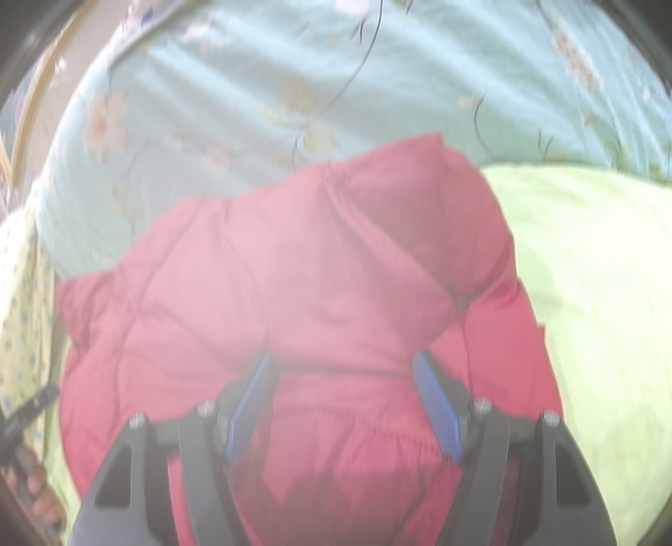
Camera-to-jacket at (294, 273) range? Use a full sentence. The jacket at (294, 273) has a depth from the camera of 11.3 cm.
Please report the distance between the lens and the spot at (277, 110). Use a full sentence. The distance from the camera to the spot at (277, 110) is 18.4 cm.
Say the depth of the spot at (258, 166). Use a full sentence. The camera is separated from the spot at (258, 166) by 22.4 cm.
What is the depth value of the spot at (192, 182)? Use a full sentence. From the lens, the spot at (192, 182) is about 23.5 cm away.
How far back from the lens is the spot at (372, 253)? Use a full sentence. Looking through the camera, the spot at (372, 253) is about 11.1 cm away.
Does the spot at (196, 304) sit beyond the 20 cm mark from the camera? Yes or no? No
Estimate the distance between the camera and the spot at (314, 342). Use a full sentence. In this image, the depth of the spot at (314, 342) is roughly 11.3 cm.
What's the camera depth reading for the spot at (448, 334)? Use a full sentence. The distance between the lens and the spot at (448, 334) is 11.8 cm.
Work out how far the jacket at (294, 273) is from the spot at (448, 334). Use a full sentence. The straight-line distance between the jacket at (294, 273) and the spot at (448, 334) is 7.9 cm.
